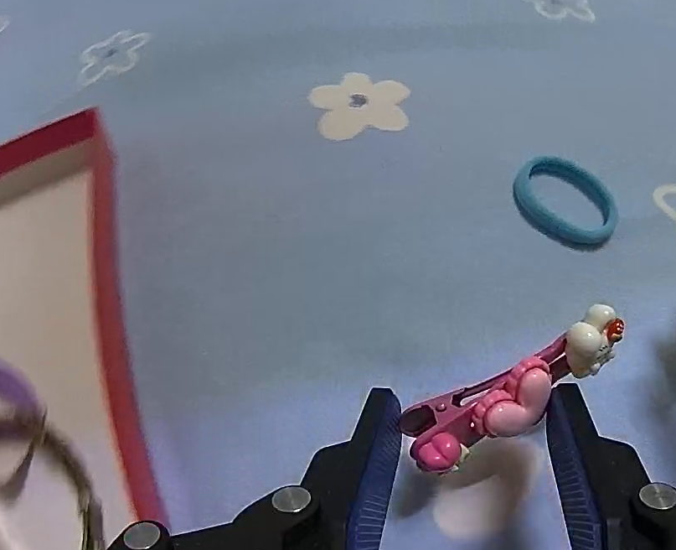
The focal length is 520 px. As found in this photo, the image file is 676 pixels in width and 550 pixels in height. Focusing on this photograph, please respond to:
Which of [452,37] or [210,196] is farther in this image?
[452,37]

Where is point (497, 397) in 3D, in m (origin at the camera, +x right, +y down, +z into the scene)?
(0.035, 0.028, 0.111)

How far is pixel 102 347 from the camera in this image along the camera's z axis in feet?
0.474

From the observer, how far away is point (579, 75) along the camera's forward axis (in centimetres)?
20.4

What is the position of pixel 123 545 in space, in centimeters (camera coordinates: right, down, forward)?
(-3.9, 4.4, 7.3)

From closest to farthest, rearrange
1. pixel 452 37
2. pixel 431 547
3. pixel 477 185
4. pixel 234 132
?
pixel 431 547 < pixel 477 185 < pixel 234 132 < pixel 452 37

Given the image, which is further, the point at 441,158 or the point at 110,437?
the point at 441,158

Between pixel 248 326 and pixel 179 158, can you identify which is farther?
pixel 179 158

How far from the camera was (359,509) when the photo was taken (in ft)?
0.269

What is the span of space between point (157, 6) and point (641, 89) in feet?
0.855

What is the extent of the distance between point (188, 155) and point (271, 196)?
43mm

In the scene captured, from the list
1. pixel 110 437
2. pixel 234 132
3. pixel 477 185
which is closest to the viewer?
pixel 110 437

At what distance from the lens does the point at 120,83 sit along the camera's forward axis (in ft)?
0.735

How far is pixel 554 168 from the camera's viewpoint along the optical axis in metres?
0.176

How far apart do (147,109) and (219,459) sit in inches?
5.99

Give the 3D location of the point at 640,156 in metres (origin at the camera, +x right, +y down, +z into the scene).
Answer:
(0.120, -0.049, 0.180)

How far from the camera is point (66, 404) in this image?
0.150m

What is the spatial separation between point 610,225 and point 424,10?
14.6 cm

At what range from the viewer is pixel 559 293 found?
15.3 cm

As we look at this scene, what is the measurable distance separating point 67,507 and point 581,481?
0.470 ft

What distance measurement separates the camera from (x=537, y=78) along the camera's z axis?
0.204m

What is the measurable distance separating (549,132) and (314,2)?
5.52 inches

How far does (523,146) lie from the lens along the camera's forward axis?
0.185 metres
